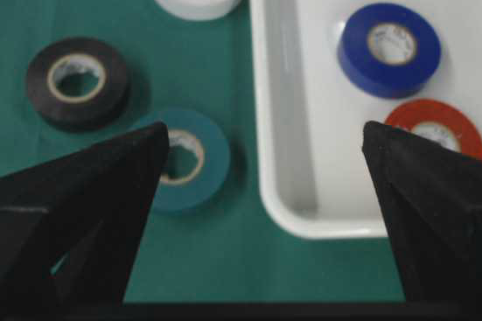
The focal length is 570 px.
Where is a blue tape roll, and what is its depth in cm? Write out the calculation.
Pixel: (389, 48)
Endpoints: (345, 29), (432, 73)
Size in pixels = sqrt((432 - 345)^2 + (73 - 29)^2) = 97 px
Real size ≈ 7.1 cm
Distance from the camera = focal length * real size / size in pixels = 570 * 7.1 / 97 = 41.7 cm
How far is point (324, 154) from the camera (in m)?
0.39
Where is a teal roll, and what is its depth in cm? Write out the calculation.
Pixel: (183, 160)
Endpoints: (172, 107), (199, 203)
Size in pixels = sqrt((199 - 172)^2 + (203 - 107)^2) = 100 px
Real size ≈ 6.7 cm
Distance from the camera = focal length * real size / size in pixels = 570 * 6.7 / 100 = 38.2 cm
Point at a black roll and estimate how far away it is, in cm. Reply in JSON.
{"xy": [79, 82], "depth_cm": 39.5}
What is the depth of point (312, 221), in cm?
32.8
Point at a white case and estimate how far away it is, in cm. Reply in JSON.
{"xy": [298, 58], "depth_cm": 42.6}
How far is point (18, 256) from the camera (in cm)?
8.0
